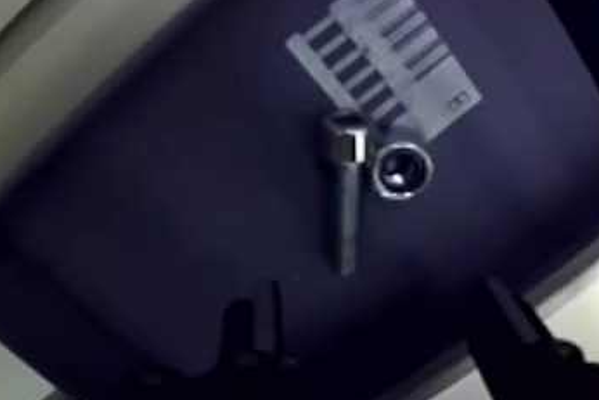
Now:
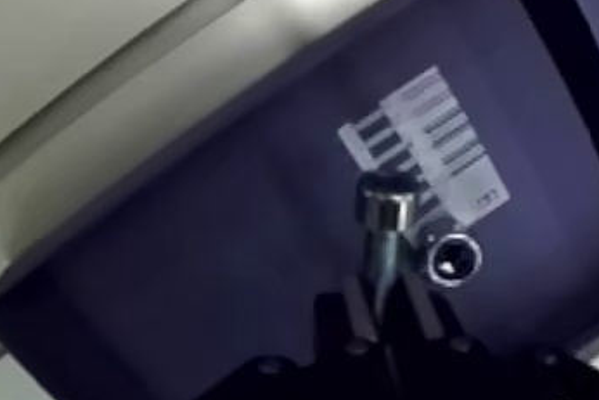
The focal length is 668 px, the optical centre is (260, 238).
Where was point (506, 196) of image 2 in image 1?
[478, 97]
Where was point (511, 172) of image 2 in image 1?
[481, 71]
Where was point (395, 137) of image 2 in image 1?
[350, 44]
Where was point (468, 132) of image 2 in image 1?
[429, 32]
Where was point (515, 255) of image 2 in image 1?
[495, 160]
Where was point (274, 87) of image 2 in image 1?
[207, 3]
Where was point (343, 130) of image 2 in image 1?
[292, 41]
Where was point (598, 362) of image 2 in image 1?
[596, 269]
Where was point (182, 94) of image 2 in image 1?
[118, 23]
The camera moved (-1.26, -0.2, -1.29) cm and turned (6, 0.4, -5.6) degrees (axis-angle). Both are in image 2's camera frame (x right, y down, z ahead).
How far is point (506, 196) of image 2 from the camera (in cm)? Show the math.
In image 1: (478, 97)
Lens distortion: too large to triangulate
Depth by eye: about 20.2 cm
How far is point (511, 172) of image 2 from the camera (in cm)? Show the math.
In image 1: (481, 71)
Lens distortion: too large to triangulate
Depth by eye: about 20.0 cm
